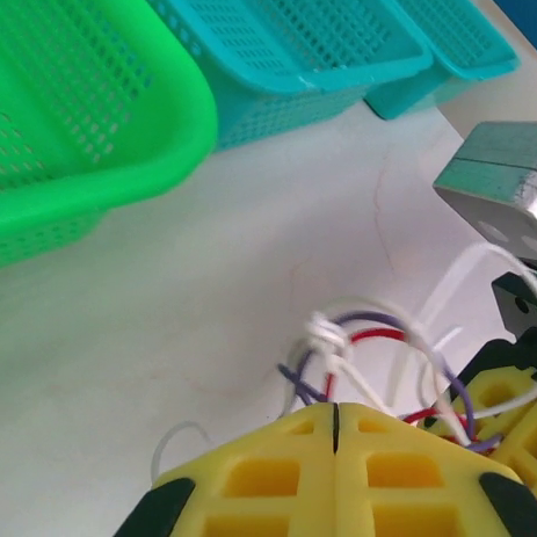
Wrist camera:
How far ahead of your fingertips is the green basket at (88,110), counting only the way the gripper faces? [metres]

~0.189 metres.

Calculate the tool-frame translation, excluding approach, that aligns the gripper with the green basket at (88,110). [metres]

Left: 0.136 metres, up: 0.037 metres.

